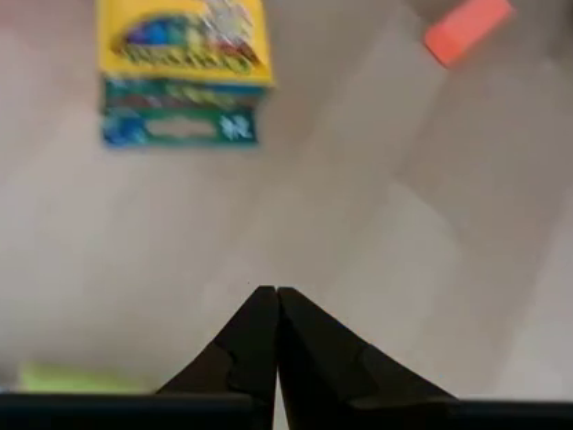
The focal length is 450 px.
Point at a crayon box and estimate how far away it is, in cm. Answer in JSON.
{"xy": [183, 44], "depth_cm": 18.7}
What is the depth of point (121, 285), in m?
0.181
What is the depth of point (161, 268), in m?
0.187
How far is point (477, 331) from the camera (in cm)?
21.5
